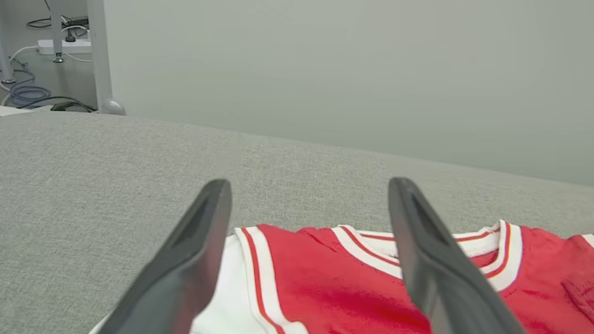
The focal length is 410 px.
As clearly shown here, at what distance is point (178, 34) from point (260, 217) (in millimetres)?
445

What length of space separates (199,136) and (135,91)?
0.348 meters

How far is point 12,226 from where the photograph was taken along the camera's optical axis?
27.9 cm

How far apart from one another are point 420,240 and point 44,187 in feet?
1.083

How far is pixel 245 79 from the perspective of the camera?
66.9 centimetres

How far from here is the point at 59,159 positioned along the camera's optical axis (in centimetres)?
35.8

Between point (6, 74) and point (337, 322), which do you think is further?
point (6, 74)

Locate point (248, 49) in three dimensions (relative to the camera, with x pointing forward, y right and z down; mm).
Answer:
(643, -78, -189)

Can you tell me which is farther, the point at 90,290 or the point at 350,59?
the point at 350,59

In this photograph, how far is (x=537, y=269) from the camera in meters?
0.305

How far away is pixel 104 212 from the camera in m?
0.302

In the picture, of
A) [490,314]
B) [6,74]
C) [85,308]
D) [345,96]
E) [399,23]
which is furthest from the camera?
[6,74]

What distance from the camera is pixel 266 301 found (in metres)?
0.240

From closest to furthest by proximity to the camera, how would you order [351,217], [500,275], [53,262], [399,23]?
[53,262] → [500,275] → [351,217] → [399,23]

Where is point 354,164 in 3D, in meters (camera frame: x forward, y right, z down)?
(0.425, 0.060, -0.004)

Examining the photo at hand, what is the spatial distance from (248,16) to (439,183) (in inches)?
15.32

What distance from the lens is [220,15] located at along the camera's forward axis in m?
0.620

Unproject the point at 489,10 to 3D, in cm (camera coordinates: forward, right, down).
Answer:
(56.5, 27.3, -22.2)

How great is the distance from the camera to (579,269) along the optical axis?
303 mm

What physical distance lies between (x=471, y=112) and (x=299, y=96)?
0.922 feet

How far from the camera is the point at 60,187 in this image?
1.055 feet

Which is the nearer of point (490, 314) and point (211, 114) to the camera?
point (490, 314)

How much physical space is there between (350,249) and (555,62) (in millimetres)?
508
